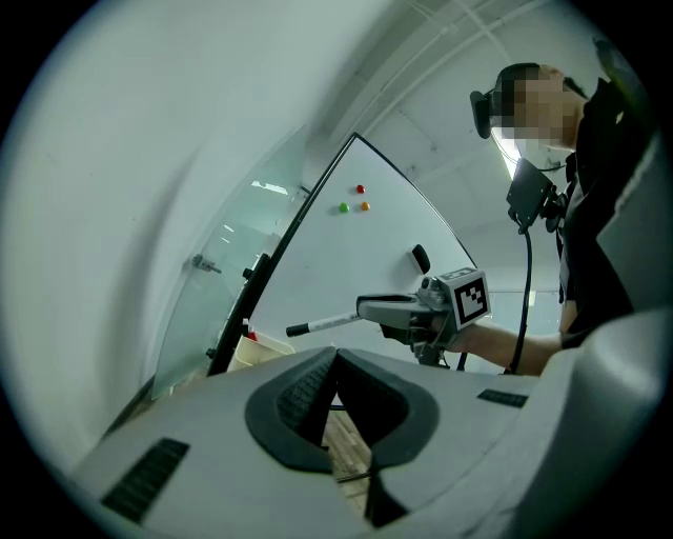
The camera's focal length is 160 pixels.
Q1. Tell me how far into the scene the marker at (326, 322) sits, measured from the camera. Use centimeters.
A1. 23.1 cm

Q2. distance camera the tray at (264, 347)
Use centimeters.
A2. 27.5 cm

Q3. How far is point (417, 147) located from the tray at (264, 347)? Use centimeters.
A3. 278.7 cm

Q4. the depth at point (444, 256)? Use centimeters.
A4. 66.3 cm

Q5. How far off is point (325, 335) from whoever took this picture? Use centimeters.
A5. 38.5 cm

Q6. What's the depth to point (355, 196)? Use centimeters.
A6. 46.0 cm

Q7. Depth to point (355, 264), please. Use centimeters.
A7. 44.0 cm

